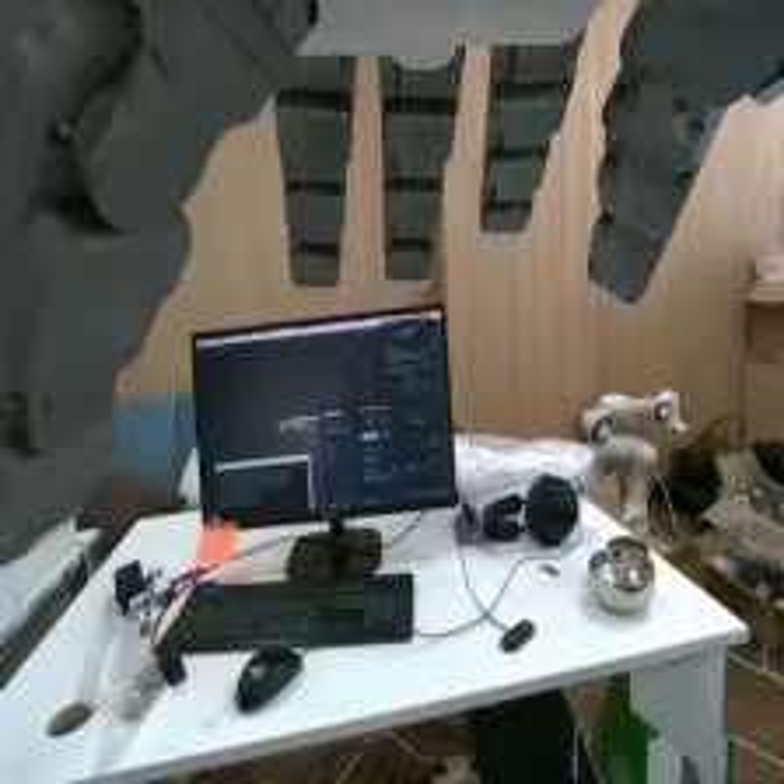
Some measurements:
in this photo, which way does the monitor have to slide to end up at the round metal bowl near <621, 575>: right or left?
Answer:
Right.
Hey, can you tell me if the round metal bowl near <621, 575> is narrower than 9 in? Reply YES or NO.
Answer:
YES.
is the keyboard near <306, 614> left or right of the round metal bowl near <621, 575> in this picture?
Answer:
Left.
